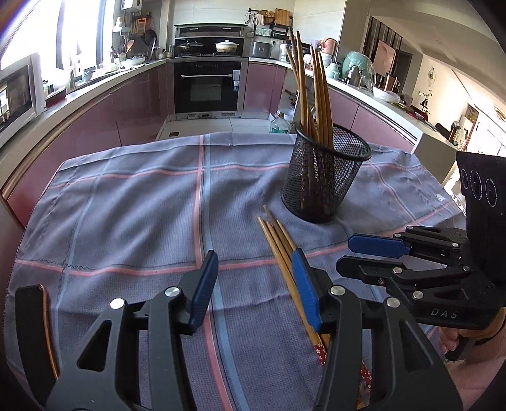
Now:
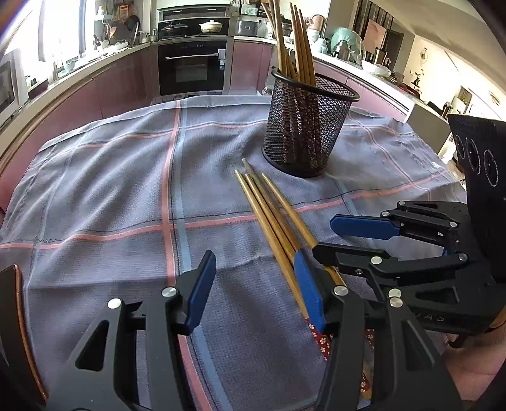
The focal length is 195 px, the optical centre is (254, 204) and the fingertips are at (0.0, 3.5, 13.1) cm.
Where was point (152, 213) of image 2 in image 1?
[187, 255]
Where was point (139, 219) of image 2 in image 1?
[174, 259]
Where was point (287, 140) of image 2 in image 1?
[304, 189]
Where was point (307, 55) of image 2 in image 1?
[326, 108]
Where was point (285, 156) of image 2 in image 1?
[302, 204]
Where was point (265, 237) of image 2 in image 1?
[283, 279]
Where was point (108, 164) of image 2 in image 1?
[137, 198]
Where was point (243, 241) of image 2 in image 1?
[265, 282]
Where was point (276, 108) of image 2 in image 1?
[297, 163]
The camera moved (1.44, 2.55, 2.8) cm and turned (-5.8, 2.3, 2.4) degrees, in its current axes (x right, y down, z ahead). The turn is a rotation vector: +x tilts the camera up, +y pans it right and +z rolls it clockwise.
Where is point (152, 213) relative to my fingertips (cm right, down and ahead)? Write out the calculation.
Same point in image 1: (187, 255)
Lens distortion: too large to triangulate
Depth by eye ~ 14.6 cm
Right of the camera ~ -8.4 cm
Down from the camera ~ 0.8 cm
From the fingertips = (right, down, depth) - fingertips = (-8.4, 0.8, 14.6) - (0.0, 3.5, 13.1) = (-8.4, -2.7, 1.5) cm
Would the fingertips close on that exact spot? no
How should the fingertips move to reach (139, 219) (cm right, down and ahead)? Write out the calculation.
Same point in image 1: (174, 259)
Lens distortion: too large to triangulate
Depth by eye ~ 14.1 cm
Right of the camera ~ -9.6 cm
Down from the camera ~ 1.3 cm
From the fingertips = (right, down, depth) - fingertips = (-9.6, 1.3, 14.1) - (0.0, 3.5, 13.1) = (-9.6, -2.2, 1.0) cm
Would the fingertips close on that exact spot? no
